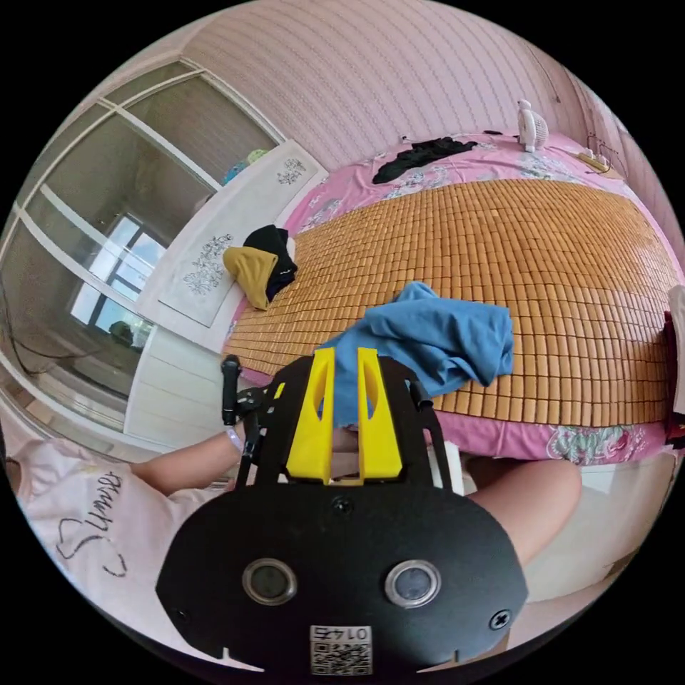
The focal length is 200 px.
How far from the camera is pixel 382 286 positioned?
0.552m

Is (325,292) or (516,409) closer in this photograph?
(516,409)

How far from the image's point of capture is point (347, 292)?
0.623m

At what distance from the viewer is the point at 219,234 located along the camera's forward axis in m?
0.974

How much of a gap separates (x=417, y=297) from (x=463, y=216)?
39.7cm

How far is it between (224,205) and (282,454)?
1512mm

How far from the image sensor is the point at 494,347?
279 mm

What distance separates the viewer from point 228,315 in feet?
3.554

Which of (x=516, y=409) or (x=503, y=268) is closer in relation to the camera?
(x=516, y=409)

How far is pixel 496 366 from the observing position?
275 millimetres

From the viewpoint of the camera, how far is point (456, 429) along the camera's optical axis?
32.2 centimetres

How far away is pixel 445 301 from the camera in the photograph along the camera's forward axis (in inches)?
14.40

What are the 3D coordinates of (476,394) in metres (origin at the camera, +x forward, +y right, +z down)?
(0.317, 0.245, 0.083)

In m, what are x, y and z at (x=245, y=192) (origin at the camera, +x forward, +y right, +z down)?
(1.039, -0.682, -1.087)

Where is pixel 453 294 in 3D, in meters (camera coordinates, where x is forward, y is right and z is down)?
(0.425, 0.262, -0.130)

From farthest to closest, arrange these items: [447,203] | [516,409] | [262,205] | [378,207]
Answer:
1. [262,205]
2. [378,207]
3. [447,203]
4. [516,409]

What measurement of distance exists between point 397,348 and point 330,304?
324 mm

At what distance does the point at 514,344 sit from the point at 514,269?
0.206 m

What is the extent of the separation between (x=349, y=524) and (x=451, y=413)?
14.25 inches

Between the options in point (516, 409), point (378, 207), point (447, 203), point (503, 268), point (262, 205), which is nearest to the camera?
point (516, 409)

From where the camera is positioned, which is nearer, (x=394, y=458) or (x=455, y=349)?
(x=394, y=458)

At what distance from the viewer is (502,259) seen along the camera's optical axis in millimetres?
380

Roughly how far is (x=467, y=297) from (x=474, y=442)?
1.029 feet
